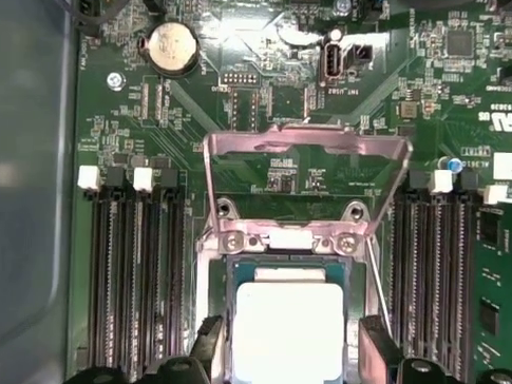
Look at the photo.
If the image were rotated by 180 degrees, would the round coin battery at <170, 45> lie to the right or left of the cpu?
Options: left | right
right
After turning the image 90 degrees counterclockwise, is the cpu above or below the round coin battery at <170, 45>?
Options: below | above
above
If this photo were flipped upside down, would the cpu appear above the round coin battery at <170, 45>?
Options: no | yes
yes
